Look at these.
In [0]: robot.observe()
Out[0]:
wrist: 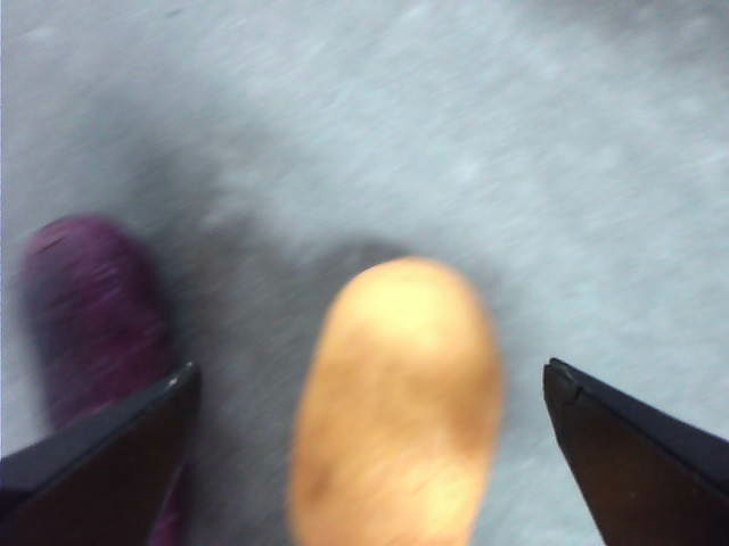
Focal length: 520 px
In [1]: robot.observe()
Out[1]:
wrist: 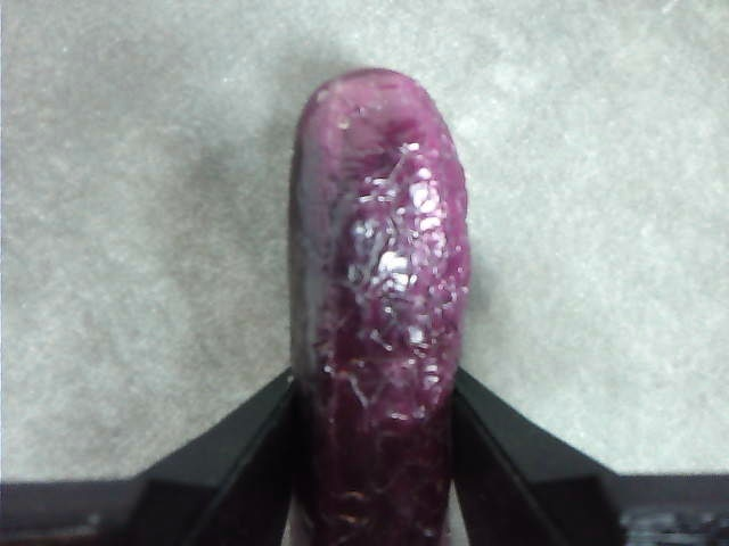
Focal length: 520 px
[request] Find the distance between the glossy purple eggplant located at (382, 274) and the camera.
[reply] approximately 3.8 inches
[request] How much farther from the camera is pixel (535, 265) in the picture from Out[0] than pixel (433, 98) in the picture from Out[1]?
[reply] 1.7 inches
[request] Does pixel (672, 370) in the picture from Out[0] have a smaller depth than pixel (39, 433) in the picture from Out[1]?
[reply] no
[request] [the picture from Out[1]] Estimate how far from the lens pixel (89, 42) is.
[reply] approximately 6.1 inches
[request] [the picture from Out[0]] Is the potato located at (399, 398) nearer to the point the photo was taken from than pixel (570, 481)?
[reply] no
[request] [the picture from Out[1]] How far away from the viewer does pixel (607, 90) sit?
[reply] approximately 6.0 inches
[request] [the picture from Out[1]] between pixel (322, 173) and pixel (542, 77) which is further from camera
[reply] pixel (542, 77)
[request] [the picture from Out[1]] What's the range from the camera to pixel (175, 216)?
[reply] approximately 5.9 inches
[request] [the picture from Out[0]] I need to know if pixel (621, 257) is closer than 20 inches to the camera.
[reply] yes
